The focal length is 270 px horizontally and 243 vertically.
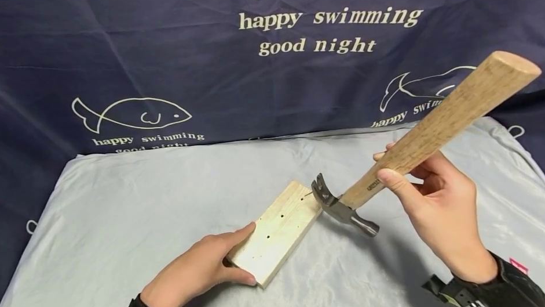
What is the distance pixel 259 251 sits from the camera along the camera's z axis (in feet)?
1.489

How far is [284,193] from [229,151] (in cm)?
19.7

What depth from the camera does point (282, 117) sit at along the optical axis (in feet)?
1.846

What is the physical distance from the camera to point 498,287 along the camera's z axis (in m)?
0.277

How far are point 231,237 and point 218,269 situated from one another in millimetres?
52

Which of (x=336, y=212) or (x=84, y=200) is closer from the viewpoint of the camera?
(x=336, y=212)

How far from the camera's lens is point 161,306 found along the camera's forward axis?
12.52 inches

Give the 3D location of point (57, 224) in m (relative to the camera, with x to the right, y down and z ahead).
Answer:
(-0.433, 0.157, 0.531)

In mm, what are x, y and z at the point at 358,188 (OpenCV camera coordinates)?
(119, 54, 385)

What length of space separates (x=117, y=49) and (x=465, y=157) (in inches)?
28.15

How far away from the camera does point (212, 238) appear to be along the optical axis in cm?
41.1

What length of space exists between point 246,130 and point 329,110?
189 millimetres

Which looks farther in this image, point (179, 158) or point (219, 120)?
point (179, 158)

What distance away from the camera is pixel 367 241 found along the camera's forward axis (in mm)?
504

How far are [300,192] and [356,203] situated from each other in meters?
0.142

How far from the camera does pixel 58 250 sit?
0.501 meters

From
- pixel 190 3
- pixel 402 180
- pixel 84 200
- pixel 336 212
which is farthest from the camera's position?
pixel 84 200

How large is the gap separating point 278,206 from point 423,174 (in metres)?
0.255

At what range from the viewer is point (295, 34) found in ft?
1.357

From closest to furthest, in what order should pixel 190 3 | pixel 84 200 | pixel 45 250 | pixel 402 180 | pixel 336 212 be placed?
1. pixel 402 180
2. pixel 190 3
3. pixel 336 212
4. pixel 45 250
5. pixel 84 200

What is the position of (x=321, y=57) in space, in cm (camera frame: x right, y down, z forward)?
(8.1, -17.6, 44.3)

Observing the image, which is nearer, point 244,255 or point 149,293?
point 149,293

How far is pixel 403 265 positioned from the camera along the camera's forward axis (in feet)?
1.563
